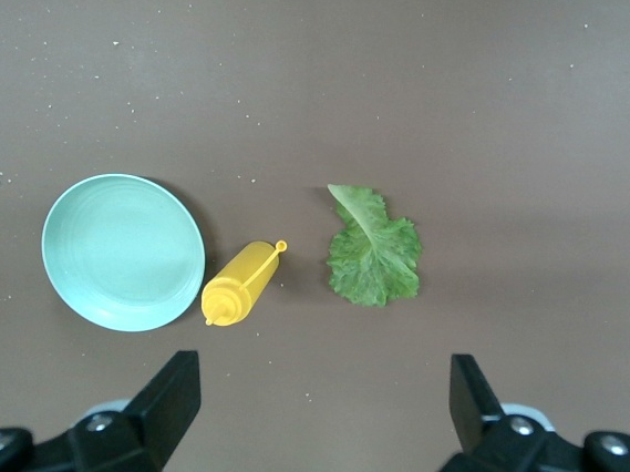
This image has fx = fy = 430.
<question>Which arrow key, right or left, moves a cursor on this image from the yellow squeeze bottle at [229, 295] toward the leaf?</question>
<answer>right</answer>
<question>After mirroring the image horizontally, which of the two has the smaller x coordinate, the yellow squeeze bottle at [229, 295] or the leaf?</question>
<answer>the leaf</answer>
